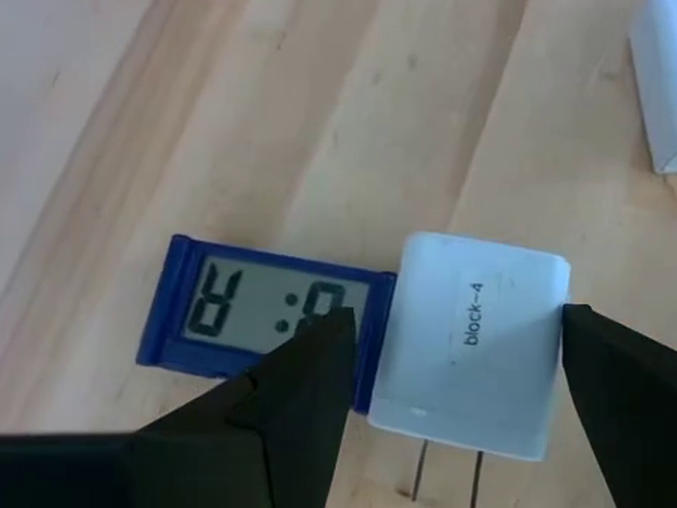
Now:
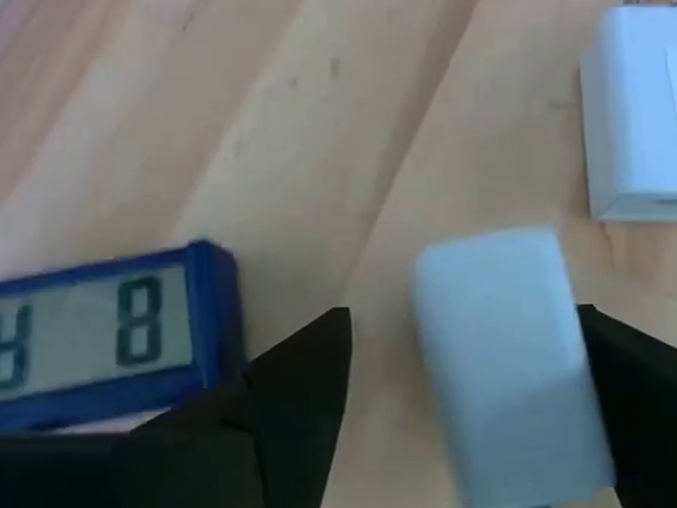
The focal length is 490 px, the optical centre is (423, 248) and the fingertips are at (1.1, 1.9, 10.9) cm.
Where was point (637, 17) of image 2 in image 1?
out of view
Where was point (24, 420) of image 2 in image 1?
[211, 364]
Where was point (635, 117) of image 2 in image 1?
out of view
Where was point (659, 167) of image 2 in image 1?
out of view
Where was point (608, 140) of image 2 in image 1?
[666, 97]
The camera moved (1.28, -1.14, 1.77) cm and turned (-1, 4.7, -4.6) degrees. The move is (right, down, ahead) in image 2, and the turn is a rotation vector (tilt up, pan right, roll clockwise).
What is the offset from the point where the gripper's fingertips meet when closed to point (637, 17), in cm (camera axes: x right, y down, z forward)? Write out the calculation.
Same point in image 1: out of view, so can't triangulate
Depth by eye ~ 11.1 cm
Right of the camera = (x - centre x) * depth / focal length = (637 - 423) * 11.1 / 490 = 4.8 cm
Down from the camera = (y - centre y) * depth / focal length = (17 - 248) * 11.1 / 490 = -5.2 cm
Offset = (right, down, depth) - fingertips = (4.8, -5.2, 11.1) - (1.1, 1.9, 10.9) = (3.7, -7.1, 0.2) cm
If I closed now, would that point be between the fingertips? no
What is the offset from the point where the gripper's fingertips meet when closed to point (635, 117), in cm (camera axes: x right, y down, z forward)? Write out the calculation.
Same point in image 1: out of view, so can't triangulate
Depth by eye ~ 10.7 cm
Right of the camera = (x - centre x) * depth / focal length = (635 - 423) * 10.7 / 490 = 4.6 cm
Down from the camera = (y - centre y) * depth / focal length = (117 - 248) * 10.7 / 490 = -2.9 cm
Offset = (right, down, depth) - fingertips = (4.6, -2.9, 10.7) - (1.1, 1.9, 10.9) = (3.5, -4.8, -0.2) cm
If I closed now, would that point be between the fingertips? no
